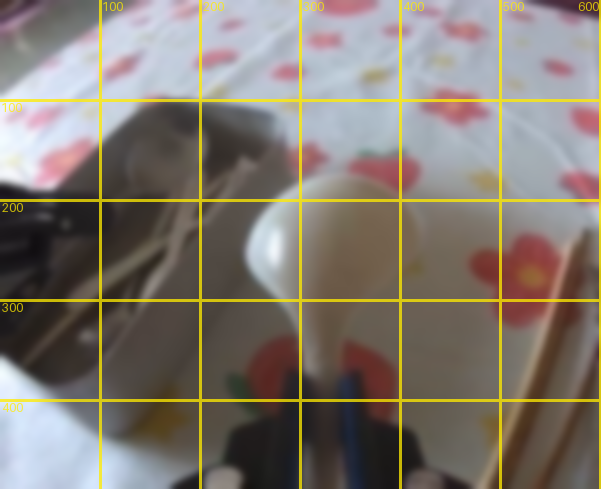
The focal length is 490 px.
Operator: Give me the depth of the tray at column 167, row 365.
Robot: It's roughly 9.1 inches from the lens.
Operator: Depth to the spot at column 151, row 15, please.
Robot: It's roughly 25.9 inches from the lens.
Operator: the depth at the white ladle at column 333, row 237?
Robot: Roughly 5.2 inches.
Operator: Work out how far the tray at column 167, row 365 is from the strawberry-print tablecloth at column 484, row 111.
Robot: I'd say 12.1 inches.
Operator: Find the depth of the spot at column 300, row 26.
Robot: Around 21.0 inches.
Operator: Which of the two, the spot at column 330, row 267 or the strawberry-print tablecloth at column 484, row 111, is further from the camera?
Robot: The strawberry-print tablecloth at column 484, row 111 is further.
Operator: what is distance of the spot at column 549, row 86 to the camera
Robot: Its depth is about 15.5 inches.
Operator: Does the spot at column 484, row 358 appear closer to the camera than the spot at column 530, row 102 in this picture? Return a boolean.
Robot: true
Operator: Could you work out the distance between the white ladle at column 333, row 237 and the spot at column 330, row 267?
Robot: About 0.3 inches, straight-line.
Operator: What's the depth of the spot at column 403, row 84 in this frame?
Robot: It's about 16.2 inches away.
